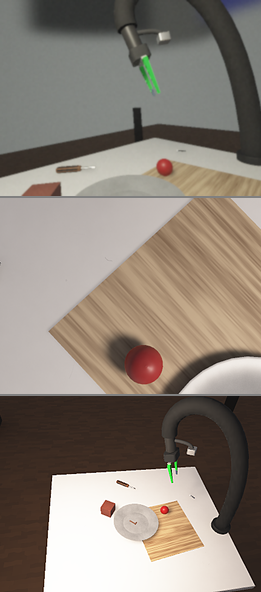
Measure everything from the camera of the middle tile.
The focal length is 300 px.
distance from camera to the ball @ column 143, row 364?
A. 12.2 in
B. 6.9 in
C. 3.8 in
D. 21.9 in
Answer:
A
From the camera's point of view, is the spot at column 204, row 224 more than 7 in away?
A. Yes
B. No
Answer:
A
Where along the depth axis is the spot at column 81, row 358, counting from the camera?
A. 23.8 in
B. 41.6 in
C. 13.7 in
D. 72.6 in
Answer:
C
